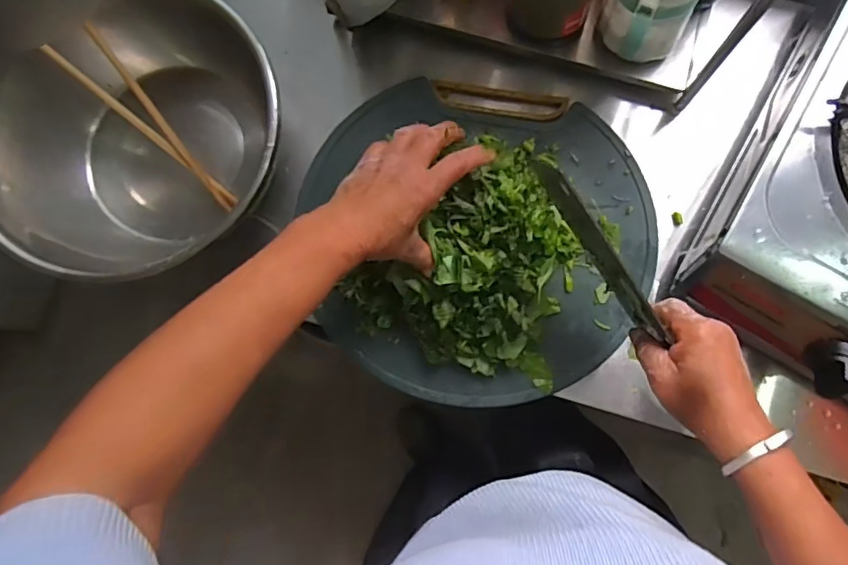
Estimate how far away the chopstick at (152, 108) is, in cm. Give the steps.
Edge pixels: (84, 27), (233, 209)
Real size: about 22.9 cm
Apparent size = sqrt((233 - 84)^2 + (209 - 27)^2) = 235 px
Focal length: about 560 px
Distance from the camera = focal length * real size / apparent size = 560 * 22.9 / 235 = 54.6 cm
